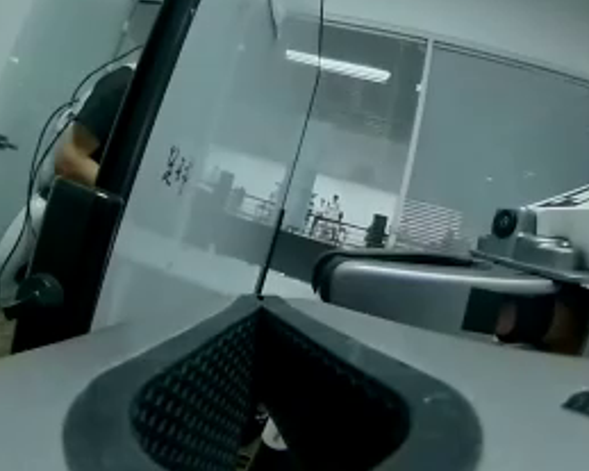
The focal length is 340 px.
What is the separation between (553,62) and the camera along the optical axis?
1.813 m

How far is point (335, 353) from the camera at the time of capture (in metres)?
0.087

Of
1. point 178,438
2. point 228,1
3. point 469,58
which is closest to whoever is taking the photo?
point 178,438

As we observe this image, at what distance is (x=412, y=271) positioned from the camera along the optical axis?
149mm

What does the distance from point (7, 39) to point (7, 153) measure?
2.366 feet

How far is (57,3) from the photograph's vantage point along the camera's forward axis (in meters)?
1.536

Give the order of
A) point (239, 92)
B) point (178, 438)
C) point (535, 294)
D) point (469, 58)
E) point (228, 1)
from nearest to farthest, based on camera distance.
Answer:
1. point (178, 438)
2. point (535, 294)
3. point (228, 1)
4. point (239, 92)
5. point (469, 58)

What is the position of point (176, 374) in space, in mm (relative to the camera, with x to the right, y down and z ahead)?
(-26, 33, 78)

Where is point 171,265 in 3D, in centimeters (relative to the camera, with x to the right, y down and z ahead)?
(-10.7, 2.9, 29.8)

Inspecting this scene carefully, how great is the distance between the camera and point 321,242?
2018mm

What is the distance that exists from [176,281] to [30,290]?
0.195m

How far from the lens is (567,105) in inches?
72.96

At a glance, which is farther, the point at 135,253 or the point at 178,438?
the point at 135,253

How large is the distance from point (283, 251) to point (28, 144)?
179.5 centimetres

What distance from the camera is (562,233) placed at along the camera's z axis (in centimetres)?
17.3

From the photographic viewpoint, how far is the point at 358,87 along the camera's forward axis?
1952 millimetres

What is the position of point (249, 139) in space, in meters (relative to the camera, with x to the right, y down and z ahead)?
(-0.059, -0.124, 0.436)

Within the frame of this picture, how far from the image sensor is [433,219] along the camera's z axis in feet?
6.532

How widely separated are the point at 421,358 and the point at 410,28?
7.624 feet

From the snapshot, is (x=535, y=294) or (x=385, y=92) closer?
(x=535, y=294)

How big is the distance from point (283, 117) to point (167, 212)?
483 mm

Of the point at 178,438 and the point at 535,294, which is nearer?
the point at 178,438

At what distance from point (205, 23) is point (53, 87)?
2.387m
